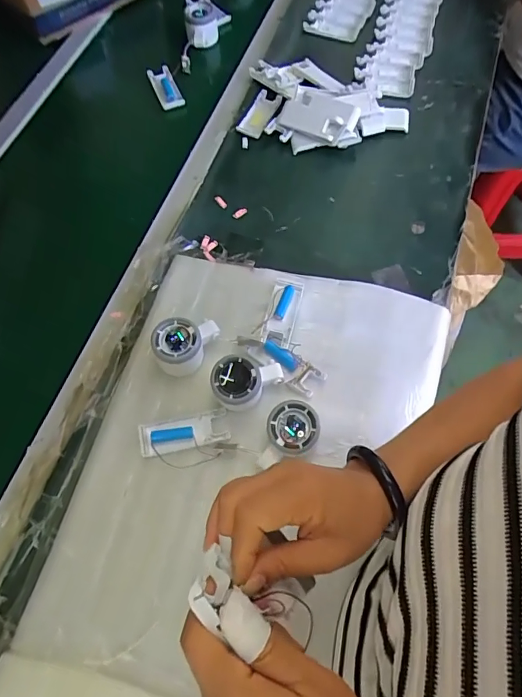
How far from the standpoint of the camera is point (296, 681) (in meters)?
0.221

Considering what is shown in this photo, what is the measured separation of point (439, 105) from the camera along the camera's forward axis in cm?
76.7

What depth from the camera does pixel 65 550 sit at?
19.55 inches

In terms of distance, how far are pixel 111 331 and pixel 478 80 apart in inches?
29.46

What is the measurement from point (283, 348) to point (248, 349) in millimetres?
45

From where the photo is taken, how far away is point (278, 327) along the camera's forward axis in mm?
581

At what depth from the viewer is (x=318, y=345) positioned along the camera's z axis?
0.588m

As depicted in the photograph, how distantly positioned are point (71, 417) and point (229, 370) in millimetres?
207

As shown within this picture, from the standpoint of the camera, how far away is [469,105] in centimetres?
77.5

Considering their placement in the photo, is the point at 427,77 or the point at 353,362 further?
the point at 427,77

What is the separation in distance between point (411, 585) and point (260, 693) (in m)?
0.103

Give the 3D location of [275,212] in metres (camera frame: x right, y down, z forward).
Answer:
(0.022, -0.207, 0.688)

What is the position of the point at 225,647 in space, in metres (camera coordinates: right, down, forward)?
(-0.018, 0.155, 0.233)

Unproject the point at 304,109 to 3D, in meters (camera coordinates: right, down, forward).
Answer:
(0.069, -0.382, 0.721)

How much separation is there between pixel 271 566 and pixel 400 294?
17.17 inches

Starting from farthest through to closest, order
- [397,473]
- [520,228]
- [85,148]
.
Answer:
1. [520,228]
2. [85,148]
3. [397,473]

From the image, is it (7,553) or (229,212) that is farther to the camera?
(229,212)

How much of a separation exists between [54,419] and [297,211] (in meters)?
0.450

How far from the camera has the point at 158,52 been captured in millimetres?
1017

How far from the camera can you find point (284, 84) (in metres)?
0.786

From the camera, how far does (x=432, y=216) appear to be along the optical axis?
672 mm

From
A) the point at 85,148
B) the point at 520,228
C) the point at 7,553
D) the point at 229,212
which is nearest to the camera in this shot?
the point at 7,553

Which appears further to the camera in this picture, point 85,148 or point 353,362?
point 85,148
